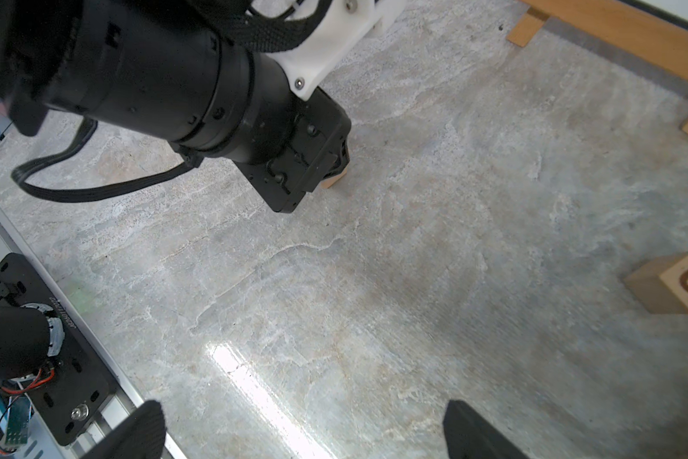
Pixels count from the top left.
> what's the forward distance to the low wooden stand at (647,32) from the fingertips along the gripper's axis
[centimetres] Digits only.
18.8
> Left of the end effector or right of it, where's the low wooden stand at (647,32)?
right
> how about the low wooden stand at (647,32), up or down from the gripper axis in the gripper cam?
up
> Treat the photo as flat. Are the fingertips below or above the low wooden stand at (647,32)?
below
